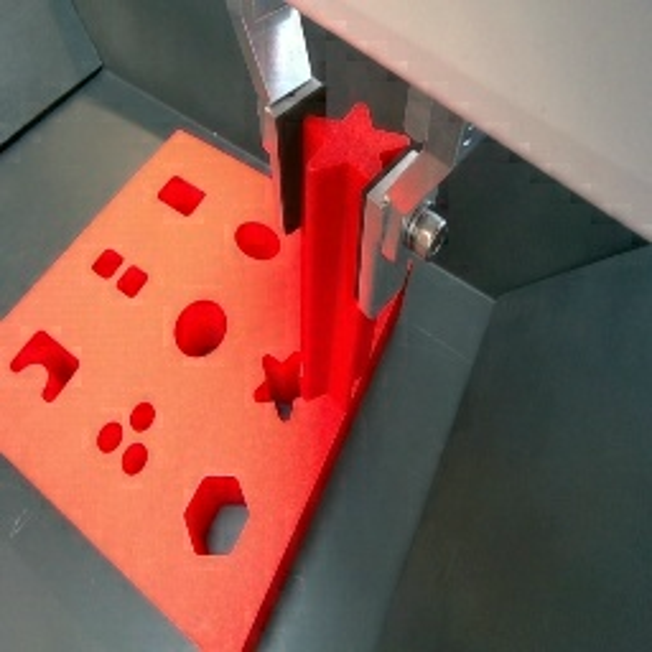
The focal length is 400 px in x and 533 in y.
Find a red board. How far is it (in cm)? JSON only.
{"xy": [141, 375], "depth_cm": 25.7}
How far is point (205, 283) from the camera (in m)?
0.288
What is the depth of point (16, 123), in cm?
42.3
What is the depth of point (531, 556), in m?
0.205
